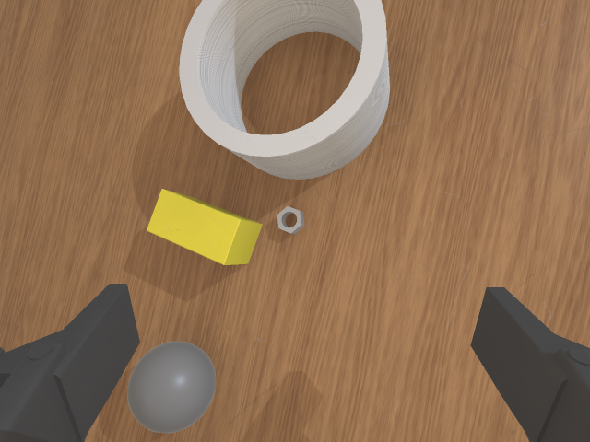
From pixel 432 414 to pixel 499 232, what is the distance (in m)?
0.091

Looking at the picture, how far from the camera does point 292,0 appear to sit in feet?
0.583

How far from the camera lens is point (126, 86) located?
23.6 cm

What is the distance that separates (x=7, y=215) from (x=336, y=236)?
240mm

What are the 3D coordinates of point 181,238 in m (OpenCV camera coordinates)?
(-0.058, 0.009, 0.180)

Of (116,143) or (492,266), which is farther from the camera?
(116,143)

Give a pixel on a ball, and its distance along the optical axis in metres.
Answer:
(171, 387), 0.164 metres

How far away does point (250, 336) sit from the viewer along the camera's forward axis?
19.6 centimetres

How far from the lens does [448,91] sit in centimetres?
17.8

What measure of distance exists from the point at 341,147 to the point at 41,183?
0.715 feet

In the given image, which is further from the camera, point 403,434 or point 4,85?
point 4,85

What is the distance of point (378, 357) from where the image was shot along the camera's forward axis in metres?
0.176

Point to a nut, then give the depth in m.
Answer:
[283,216], 0.192 m

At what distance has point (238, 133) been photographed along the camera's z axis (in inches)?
6.12

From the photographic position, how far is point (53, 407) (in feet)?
0.252

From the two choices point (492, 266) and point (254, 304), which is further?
point (254, 304)

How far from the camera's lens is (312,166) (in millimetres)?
172

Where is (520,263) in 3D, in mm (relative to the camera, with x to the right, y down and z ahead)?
(103, 20, 162)

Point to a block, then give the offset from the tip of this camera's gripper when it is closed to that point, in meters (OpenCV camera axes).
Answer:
(204, 228), offset (-0.049, -0.026, 0.064)

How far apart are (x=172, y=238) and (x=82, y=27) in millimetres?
185
